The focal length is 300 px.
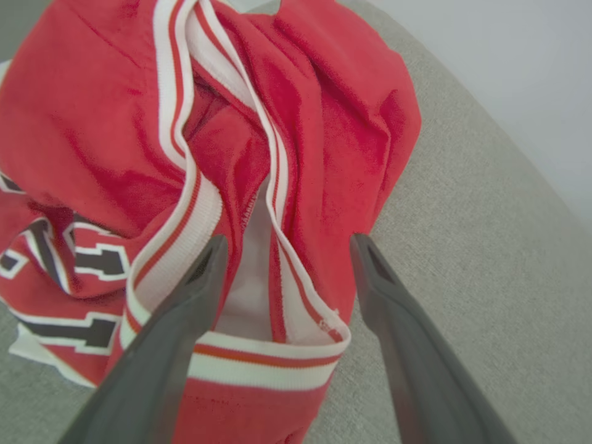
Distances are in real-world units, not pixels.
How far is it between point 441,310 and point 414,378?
0.14 metres

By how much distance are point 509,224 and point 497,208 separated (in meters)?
0.02

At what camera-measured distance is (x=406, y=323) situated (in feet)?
0.24

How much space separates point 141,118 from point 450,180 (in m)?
0.22

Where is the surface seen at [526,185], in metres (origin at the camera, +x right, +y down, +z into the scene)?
(0.220, -0.034, 0.286)

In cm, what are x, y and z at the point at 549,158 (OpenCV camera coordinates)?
(34.4, -8.6, 40.5)

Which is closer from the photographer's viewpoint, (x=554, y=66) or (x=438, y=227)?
(x=438, y=227)

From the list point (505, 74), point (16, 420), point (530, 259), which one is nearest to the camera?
point (16, 420)

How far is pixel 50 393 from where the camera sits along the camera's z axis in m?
0.11

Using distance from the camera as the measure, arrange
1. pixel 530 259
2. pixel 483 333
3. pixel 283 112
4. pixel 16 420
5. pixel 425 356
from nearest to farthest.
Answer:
pixel 425 356 < pixel 16 420 < pixel 283 112 < pixel 483 333 < pixel 530 259

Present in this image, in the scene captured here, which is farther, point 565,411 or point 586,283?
point 586,283

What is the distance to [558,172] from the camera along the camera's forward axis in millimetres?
411

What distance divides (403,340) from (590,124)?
0.46 metres

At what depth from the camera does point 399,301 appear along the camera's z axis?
0.254ft

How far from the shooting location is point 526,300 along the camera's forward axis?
219 mm

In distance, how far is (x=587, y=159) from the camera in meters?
0.38

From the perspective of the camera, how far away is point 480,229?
0.745 feet

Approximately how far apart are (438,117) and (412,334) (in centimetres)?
24.8

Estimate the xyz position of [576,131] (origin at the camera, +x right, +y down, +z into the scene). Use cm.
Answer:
(34.7, -11.3, 36.8)

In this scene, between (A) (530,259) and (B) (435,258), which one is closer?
(B) (435,258)

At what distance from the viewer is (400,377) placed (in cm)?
6.7

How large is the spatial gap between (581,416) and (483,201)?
17.1 cm

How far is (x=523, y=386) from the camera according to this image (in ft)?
0.62
